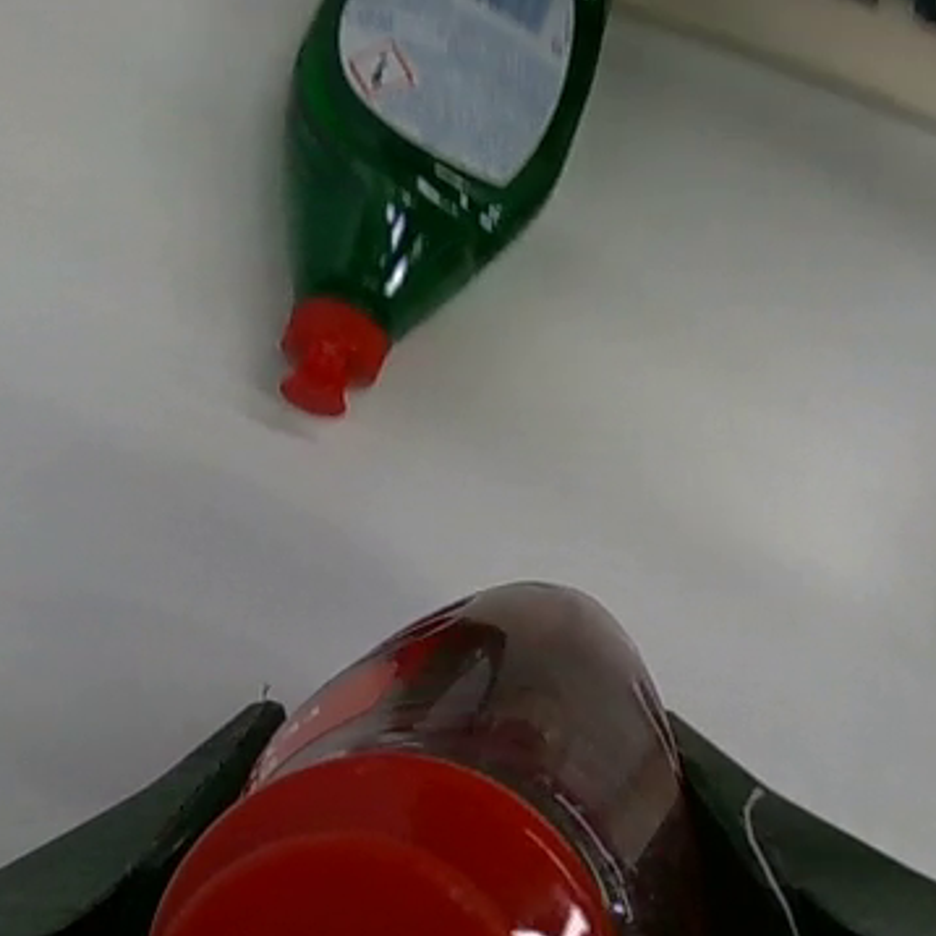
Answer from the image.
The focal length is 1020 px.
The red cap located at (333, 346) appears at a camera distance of 28.7 centimetres.
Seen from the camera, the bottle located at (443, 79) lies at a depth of 31.2 centimetres.
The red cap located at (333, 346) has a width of 2.7 centimetres.
